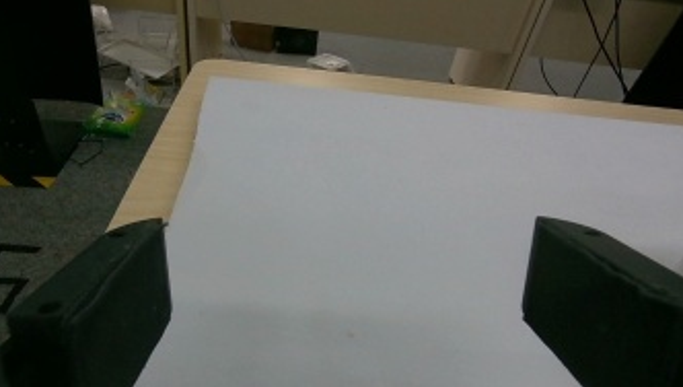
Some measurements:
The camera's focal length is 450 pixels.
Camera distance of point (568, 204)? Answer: Depth: 0.310 m.
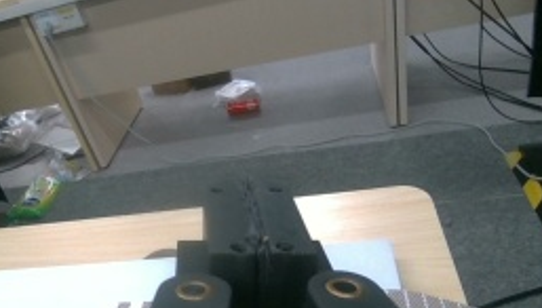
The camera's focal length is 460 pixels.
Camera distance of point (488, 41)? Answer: Depth: 2.113 m.
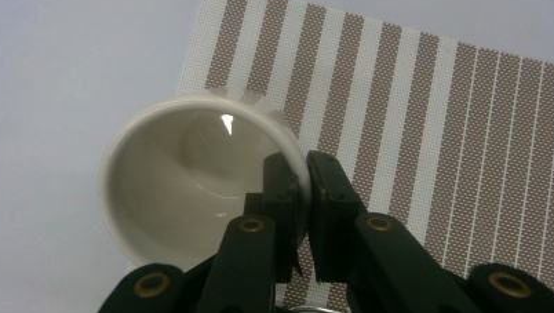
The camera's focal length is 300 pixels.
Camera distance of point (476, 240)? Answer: Depth: 0.163 m.
